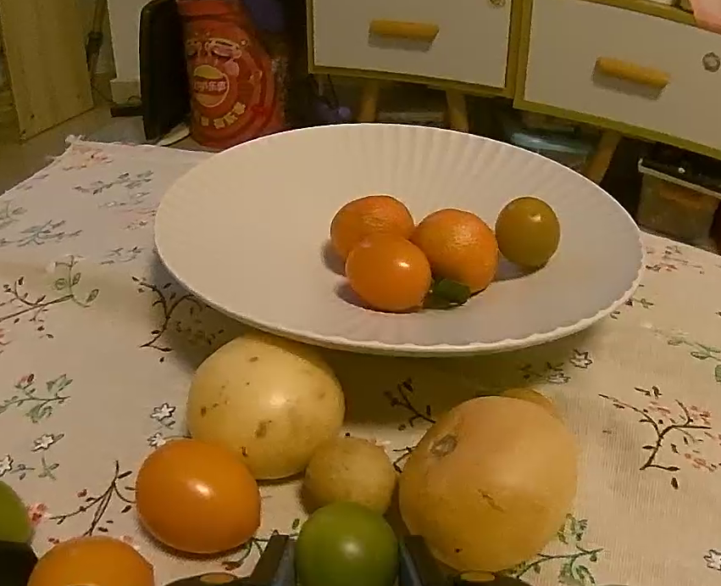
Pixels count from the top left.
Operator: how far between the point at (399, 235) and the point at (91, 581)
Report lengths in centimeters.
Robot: ~17.8 cm
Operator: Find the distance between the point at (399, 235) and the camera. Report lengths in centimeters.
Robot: ~26.1 cm
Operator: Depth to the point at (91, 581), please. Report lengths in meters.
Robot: ~0.135 m
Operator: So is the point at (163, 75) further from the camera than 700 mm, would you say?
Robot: yes
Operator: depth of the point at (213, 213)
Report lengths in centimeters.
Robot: ~28.4 cm
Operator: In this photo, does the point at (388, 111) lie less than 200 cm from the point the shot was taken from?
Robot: yes
